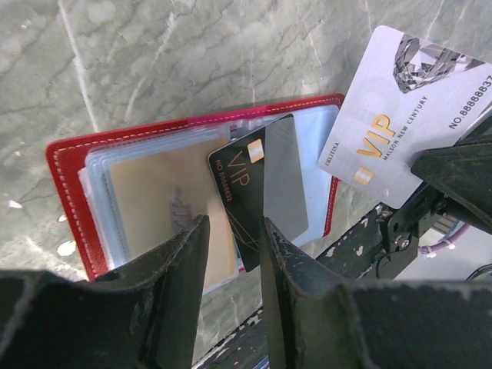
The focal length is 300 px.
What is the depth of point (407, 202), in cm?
26.6
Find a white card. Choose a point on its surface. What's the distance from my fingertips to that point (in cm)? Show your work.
Where the fingertips would meet: pixel (247, 224), depth ≈ 14.9 cm
White card: pixel (417, 94), depth ≈ 13.1 cm
Forward = object depth - fingertip depth = 13.1 - 14.9 = -1.8 cm
Right of the fingertips ≈ 7.5 cm
Down from the fingertips ≈ -5.9 cm
Distance = sqrt(forward^2 + right^2 + down^2) = sqrt((-1.8)^2 + 7.5^2 + (-5.9)^2) = 9.7 cm
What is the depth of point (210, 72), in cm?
13.7
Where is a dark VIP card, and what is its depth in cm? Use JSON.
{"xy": [257, 172], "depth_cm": 16.1}
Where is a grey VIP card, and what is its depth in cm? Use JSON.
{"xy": [284, 199], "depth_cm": 18.2}
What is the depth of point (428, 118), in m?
0.134
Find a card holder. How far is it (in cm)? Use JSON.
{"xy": [67, 154], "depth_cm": 11.8}
